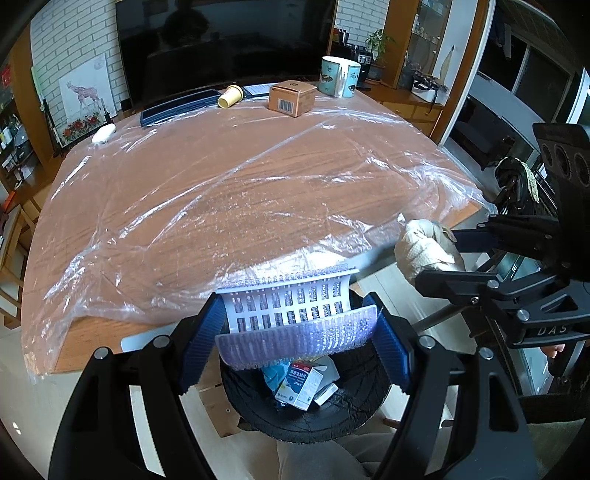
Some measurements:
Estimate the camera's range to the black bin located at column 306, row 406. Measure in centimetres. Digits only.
31.7
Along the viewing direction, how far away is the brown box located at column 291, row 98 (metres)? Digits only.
0.303
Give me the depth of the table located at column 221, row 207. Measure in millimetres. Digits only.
210
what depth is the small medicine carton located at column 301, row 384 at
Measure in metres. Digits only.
0.324
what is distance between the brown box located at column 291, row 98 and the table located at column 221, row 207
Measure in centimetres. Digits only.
22.1
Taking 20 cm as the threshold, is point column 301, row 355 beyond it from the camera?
nope
